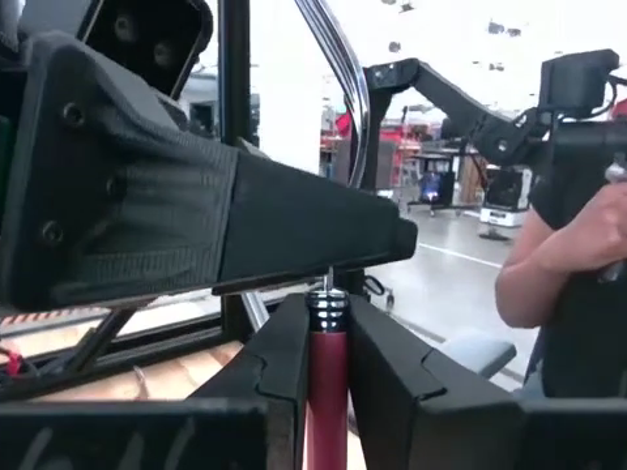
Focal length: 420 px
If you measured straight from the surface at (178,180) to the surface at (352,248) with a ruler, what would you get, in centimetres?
They're about 4.3 cm apart.

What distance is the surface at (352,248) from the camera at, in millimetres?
101 mm from the camera.

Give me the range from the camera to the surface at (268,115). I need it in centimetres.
It's 350.0 cm away.

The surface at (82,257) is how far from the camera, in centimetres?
That's 8.9 cm.

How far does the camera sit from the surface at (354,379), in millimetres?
Somewhere near 93 mm.

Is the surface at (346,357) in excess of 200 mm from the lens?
No.

